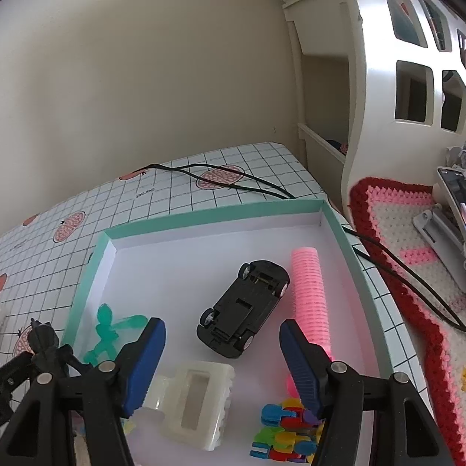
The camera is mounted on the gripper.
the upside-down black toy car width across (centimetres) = 3.4
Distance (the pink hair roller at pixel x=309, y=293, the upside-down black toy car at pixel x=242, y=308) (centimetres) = 4.5
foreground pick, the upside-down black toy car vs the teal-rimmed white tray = upside-down black toy car
